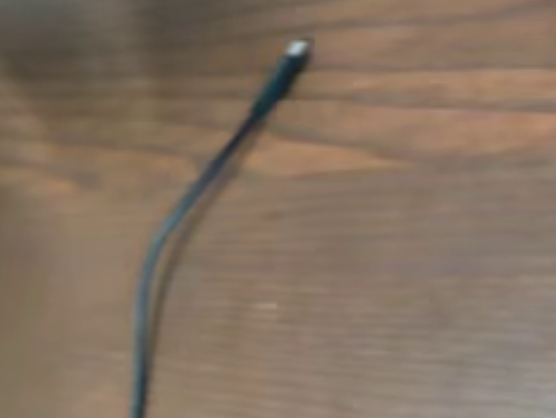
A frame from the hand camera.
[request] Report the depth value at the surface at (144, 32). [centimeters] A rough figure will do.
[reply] 38
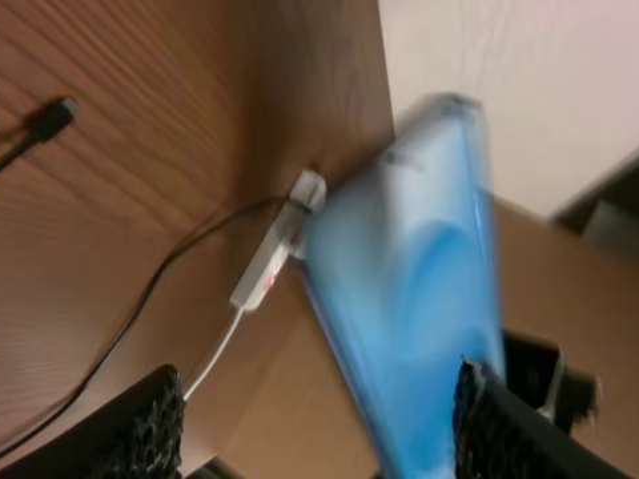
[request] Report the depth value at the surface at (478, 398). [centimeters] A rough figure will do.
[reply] 9
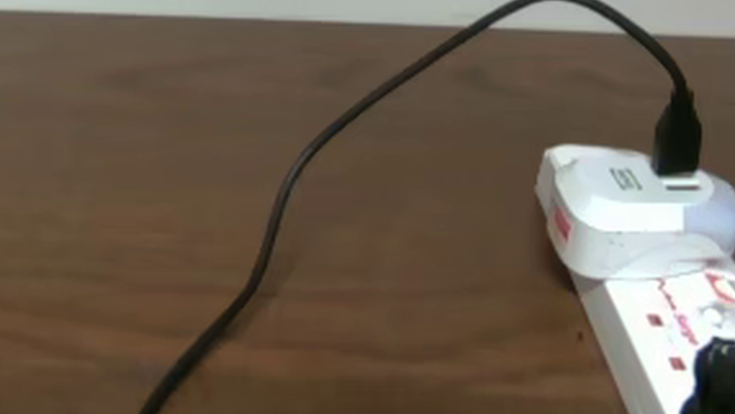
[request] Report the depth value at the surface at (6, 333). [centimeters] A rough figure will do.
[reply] 33
